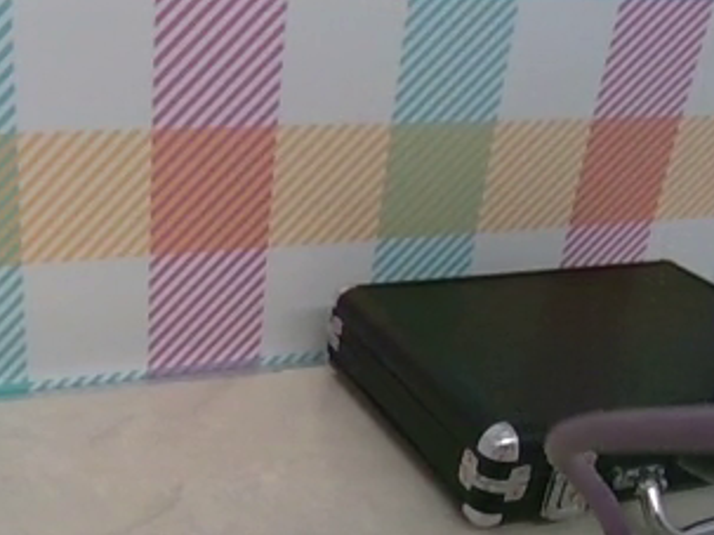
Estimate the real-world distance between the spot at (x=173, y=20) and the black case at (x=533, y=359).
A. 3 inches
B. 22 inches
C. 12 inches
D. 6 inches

C

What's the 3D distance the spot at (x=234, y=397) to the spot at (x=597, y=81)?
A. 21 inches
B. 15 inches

B

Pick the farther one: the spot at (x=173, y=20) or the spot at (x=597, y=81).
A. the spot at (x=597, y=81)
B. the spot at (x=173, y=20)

A

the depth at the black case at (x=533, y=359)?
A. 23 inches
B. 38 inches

A

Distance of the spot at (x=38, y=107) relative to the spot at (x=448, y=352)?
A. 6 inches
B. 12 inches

B

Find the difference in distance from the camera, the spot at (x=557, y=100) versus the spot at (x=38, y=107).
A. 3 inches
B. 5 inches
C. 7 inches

C

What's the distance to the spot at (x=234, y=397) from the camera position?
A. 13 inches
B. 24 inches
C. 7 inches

B

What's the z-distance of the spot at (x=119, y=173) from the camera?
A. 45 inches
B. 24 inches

B

